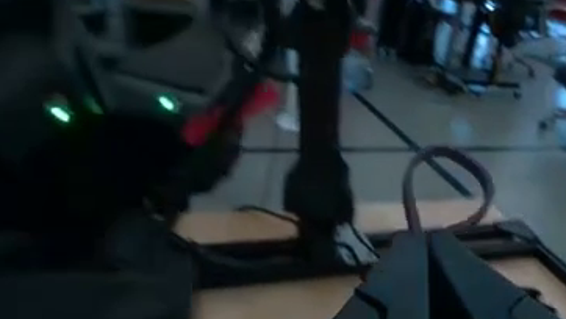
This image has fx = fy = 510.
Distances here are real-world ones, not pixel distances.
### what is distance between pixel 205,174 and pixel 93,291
12.0 centimetres

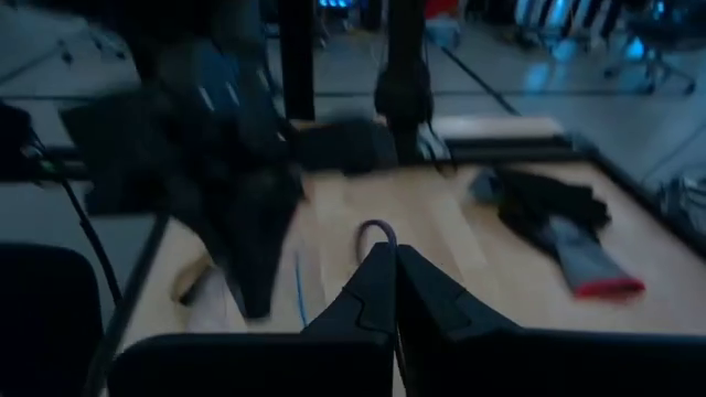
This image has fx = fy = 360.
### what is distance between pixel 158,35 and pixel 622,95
374.9 centimetres

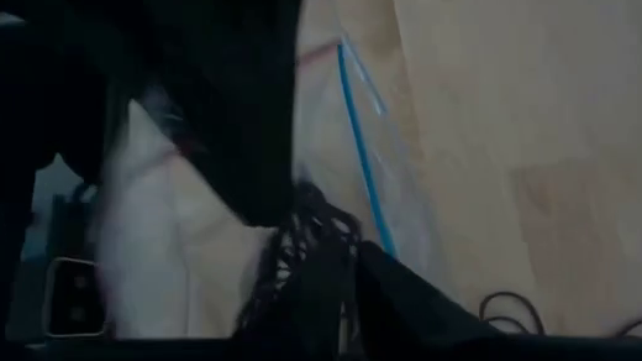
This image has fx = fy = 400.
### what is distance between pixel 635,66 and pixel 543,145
6.8 centimetres

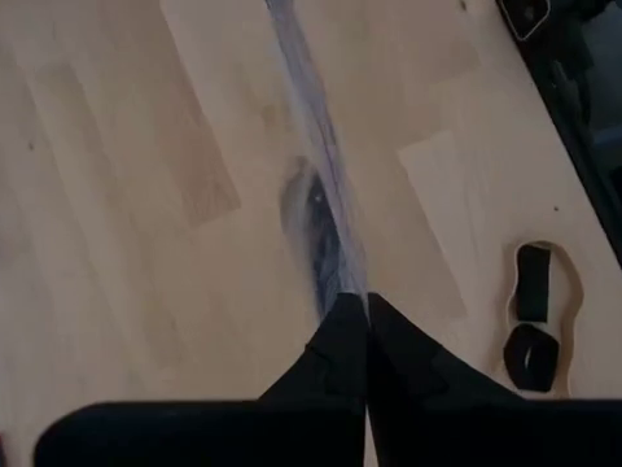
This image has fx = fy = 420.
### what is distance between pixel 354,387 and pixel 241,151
29.5 centimetres

